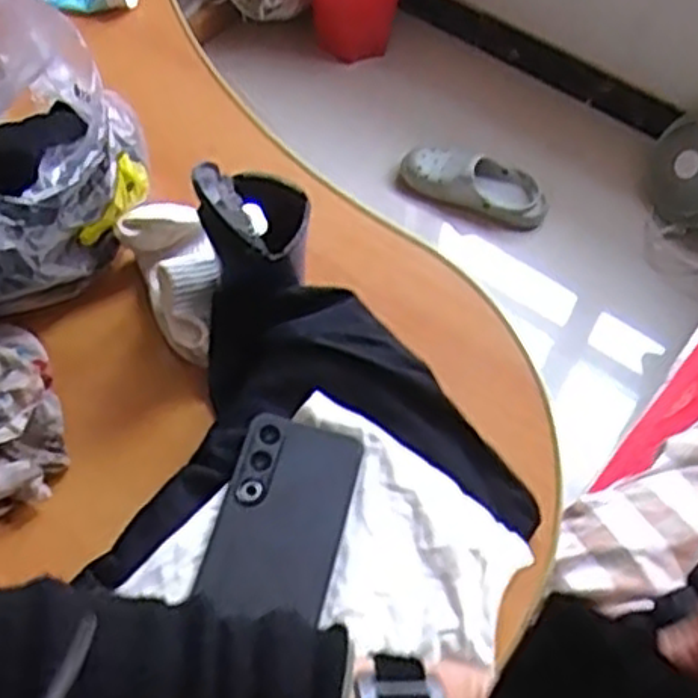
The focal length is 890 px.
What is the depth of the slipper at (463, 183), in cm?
169.2
